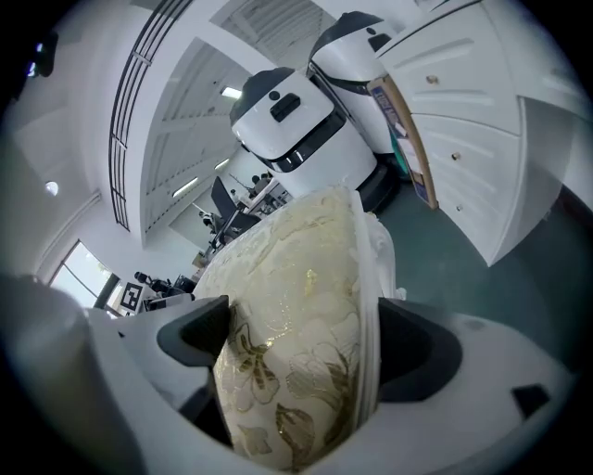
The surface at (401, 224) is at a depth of 731 millimeters.
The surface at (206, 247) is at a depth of 4887 millimeters.
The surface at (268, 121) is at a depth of 582 millimeters.
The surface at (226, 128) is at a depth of 3716 millimeters.
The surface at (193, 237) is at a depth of 4663 millimeters.
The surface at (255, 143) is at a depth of 681 millimeters.
